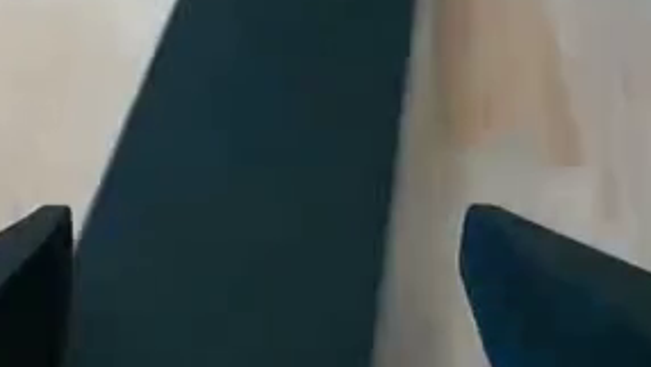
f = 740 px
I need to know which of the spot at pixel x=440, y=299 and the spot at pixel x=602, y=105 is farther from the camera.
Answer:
That's the spot at pixel x=602, y=105.
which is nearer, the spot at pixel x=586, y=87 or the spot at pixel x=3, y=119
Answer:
The spot at pixel x=3, y=119, it seems.
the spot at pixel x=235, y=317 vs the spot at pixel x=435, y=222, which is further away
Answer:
Looks like the spot at pixel x=435, y=222.
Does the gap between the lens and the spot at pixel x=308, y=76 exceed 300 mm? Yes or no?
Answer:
no
